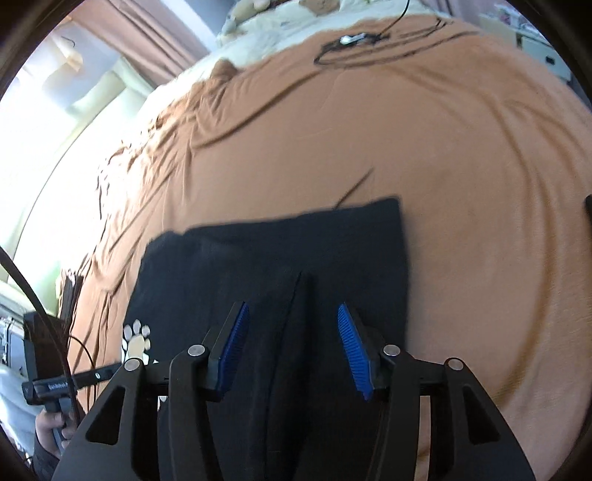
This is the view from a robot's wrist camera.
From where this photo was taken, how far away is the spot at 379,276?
Around 5.6 inches

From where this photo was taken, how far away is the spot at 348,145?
Around 9.1 inches

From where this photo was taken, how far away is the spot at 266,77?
Around 16.8 inches

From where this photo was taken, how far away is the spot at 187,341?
Around 6.8 inches

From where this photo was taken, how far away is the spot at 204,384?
Around 2.5 inches

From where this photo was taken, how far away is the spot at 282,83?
Around 14.8 inches

